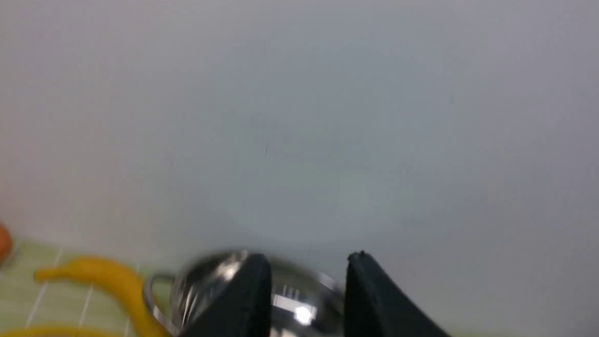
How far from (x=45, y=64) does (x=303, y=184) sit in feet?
1.030

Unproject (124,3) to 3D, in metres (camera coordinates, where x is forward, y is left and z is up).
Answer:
(0.465, 0.173, 0.164)

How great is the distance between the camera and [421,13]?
1.639 ft

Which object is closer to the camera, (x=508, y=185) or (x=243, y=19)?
(x=243, y=19)

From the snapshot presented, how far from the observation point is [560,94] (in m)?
0.564

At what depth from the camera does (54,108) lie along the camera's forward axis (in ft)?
1.627

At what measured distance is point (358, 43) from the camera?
1.681 ft

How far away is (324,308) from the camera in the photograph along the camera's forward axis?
0.612 meters

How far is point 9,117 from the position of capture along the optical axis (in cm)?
49.1

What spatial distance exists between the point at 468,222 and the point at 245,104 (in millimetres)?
358

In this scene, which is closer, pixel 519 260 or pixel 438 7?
pixel 438 7

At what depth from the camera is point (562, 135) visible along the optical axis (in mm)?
594

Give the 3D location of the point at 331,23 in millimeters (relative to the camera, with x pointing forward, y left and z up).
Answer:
(499, -35, 155)

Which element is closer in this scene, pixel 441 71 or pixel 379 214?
pixel 441 71

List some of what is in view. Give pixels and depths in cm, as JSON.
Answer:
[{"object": "pot", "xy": [305, 314], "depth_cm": 59.7}]

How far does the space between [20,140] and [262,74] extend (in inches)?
10.62

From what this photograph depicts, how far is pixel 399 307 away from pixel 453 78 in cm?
49.4

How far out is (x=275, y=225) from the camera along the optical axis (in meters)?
0.615
